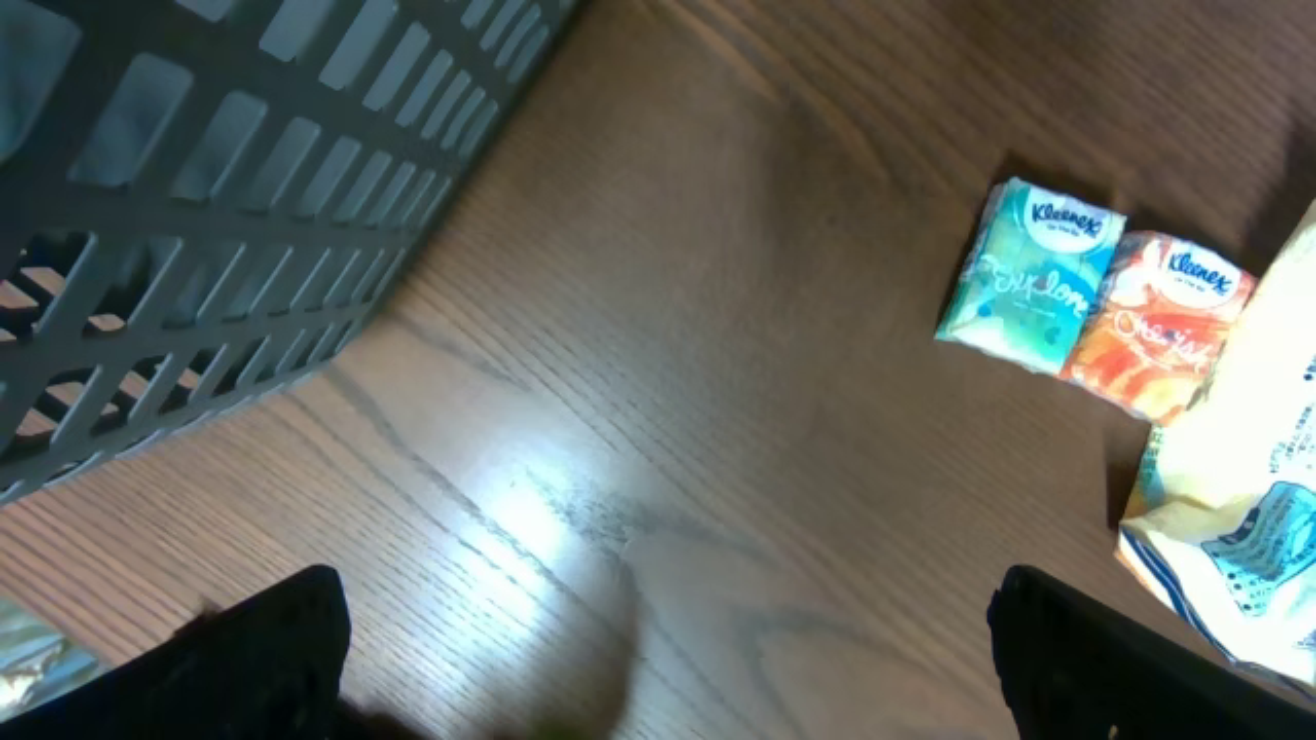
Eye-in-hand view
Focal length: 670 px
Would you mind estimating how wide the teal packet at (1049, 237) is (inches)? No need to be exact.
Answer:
Approximately 2 in
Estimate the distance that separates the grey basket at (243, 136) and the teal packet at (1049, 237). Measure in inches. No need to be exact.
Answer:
Approximately 11 in
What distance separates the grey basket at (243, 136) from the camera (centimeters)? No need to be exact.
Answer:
Approximately 15 cm
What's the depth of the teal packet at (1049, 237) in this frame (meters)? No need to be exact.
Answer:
Approximately 0.28 m
